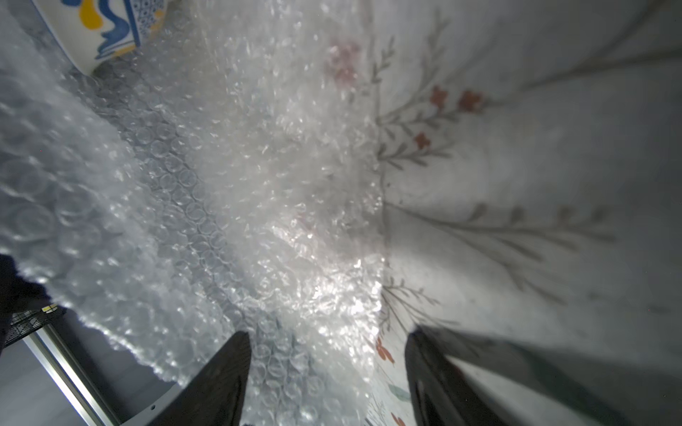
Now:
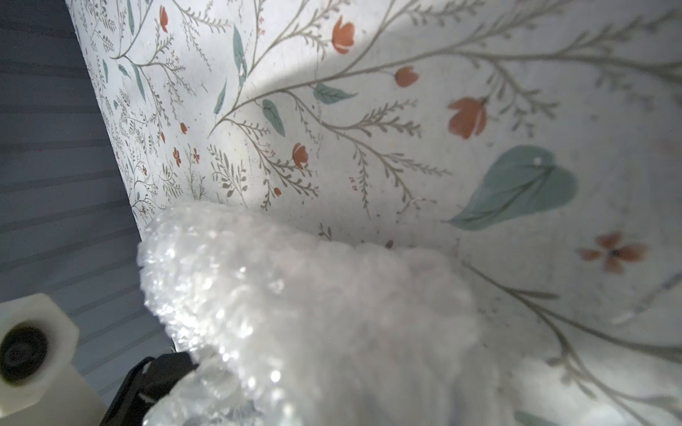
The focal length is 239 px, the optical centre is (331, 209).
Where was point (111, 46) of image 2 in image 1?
out of view
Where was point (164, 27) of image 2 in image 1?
out of view
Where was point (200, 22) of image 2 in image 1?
out of view
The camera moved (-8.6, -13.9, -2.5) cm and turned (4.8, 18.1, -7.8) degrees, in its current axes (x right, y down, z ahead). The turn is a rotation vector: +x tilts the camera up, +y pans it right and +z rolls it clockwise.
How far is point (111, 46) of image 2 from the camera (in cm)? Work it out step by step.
Same point in image 1: out of view, so can't triangulate
Depth by eye: about 28.0 cm
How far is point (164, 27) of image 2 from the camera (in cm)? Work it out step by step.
Same point in image 1: out of view, so can't triangulate
Depth by eye: about 18.7 cm
